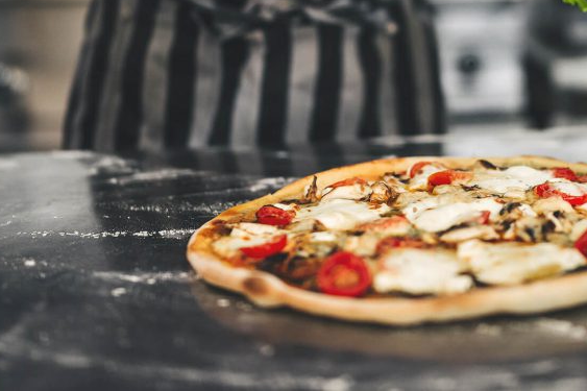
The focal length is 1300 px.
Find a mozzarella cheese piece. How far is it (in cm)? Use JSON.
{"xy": [517, 261], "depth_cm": 69.5}
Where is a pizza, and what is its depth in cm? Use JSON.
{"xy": [451, 238], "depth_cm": 73.8}
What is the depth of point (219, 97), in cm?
108.1
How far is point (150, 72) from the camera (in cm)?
109.0
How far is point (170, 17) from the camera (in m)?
1.09
